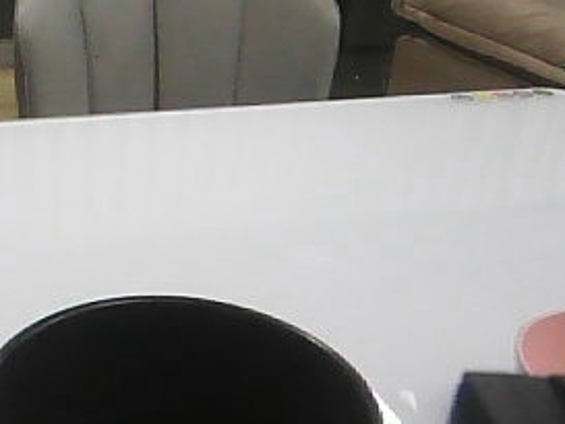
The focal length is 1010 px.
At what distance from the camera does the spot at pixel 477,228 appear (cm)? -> I'd say 84.4 centimetres.
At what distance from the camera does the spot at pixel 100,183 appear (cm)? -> 83.1 centimetres, roughly.
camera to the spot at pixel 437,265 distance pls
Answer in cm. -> Looks like 77.6 centimetres.
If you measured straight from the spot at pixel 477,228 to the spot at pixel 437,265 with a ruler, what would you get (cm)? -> Close to 8.4 centimetres.
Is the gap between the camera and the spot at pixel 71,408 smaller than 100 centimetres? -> Yes
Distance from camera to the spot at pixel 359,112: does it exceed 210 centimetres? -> No
